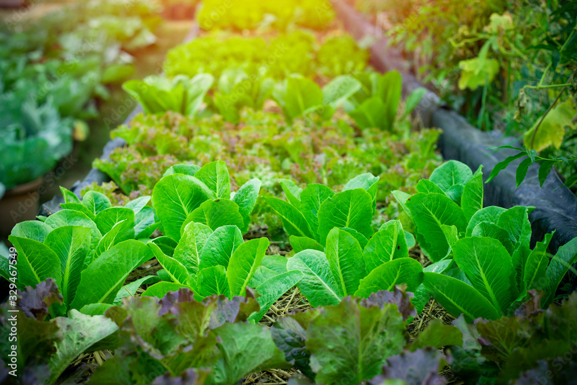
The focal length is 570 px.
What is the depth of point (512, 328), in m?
0.761
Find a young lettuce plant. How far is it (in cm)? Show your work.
Location: (222, 266)
Edges: (154, 254), (302, 276)
Size in the image = √((302 - 154)² + (276 - 254)²) = 150 px
Real size ≈ 23.4 cm
Depth = focal length · real size / size in the image = 570 · 23.4 / 150 = 88.9 cm
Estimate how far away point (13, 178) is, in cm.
227.8
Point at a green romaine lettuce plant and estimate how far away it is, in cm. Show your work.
Location: (344, 242)
Edges: (268, 197), (415, 289)
Size in the image = √((415 - 268)² + (289 - 197)²) = 173 px
Real size ≈ 28.1 cm
Depth = focal length · real size / size in the image = 570 · 28.1 / 173 = 92.6 cm
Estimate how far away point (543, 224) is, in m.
1.073
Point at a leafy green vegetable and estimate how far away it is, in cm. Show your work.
Location: (171, 93)
Edges: (128, 93), (208, 90)
Size in the image = √((208 - 128)² + (93 - 90)²) = 80 px
Real size ≈ 24.5 cm
Depth = focal length · real size / size in the image = 570 · 24.5 / 80 = 174.6 cm
